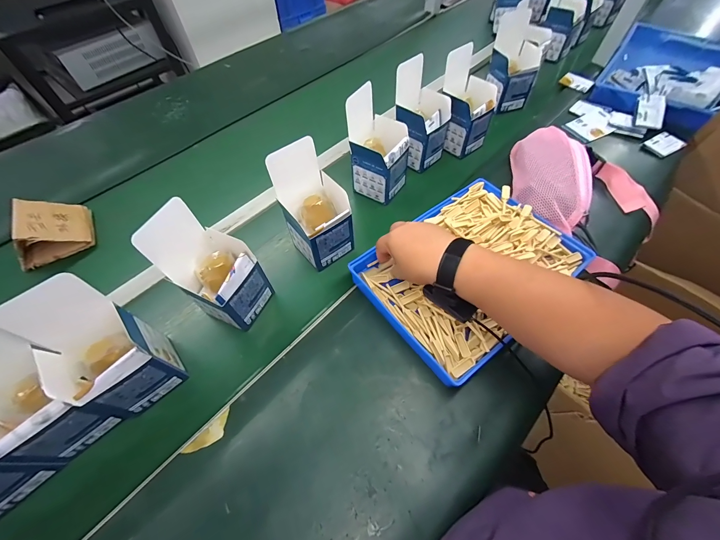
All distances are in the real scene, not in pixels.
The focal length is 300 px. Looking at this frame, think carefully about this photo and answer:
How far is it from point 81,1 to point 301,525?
7.315ft

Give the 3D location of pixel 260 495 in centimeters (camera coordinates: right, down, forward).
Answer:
(-11.7, 26.5, 35.7)

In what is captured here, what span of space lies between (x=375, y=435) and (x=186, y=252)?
1.146 feet

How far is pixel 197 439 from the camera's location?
1.280 feet

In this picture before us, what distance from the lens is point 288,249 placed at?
0.560 meters

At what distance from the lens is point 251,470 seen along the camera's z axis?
37.1cm

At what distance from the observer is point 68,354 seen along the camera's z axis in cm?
37.0

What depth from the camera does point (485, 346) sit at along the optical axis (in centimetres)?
41.1

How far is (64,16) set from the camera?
1421 millimetres

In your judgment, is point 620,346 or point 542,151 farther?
point 542,151

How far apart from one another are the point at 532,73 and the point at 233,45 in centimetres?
193.2

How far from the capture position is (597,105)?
0.733 m

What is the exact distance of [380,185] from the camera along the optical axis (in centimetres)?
57.7

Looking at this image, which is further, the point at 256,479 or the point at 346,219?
the point at 346,219

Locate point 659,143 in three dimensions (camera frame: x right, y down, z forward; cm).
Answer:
(64.3, -27.1, 65.1)

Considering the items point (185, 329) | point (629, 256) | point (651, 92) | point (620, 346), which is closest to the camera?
point (620, 346)

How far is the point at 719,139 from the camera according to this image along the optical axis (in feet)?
2.089

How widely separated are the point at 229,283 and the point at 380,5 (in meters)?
1.323

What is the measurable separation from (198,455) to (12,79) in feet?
8.494

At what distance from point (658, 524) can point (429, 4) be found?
139.2 centimetres

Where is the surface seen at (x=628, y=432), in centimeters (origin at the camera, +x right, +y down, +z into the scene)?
(23.5, 14.2, 26.7)

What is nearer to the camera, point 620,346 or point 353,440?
point 620,346

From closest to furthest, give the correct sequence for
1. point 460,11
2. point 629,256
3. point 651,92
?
point 629,256
point 651,92
point 460,11
